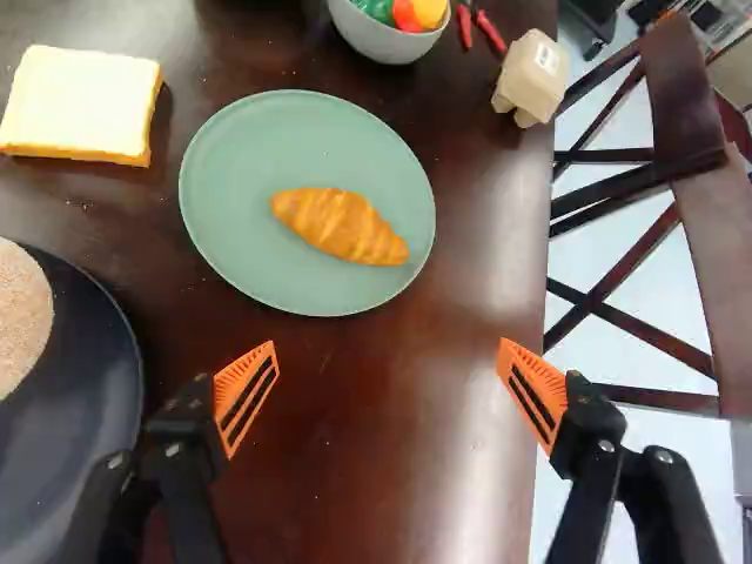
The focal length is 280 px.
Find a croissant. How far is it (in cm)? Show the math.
Position in the image: (341, 225)
Edges: (273, 195), (408, 251)
Apparent span = sqrt((408 - 273)**2 + (251 - 195)**2) = 146 px
Physical span ~ 14.1 cm
Distance from the camera = focal length * physical span / apparent span = 280 * 14.1 / 146 = 27.0 cm
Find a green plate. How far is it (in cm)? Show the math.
Position in the image: (235, 242)
Edges: (200, 128), (414, 278)
Apparent span = sqrt((414 - 200)**2 + (278 - 128)**2) = 261 px
Physical span ~ 25.6 cm
Distance from the camera = focal length * physical span / apparent span = 280 * 25.6 / 261 = 27.5 cm
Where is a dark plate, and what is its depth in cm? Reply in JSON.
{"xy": [87, 388], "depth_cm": 20.3}
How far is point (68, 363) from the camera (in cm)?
20.2
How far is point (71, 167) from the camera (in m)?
0.240
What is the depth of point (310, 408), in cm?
25.5
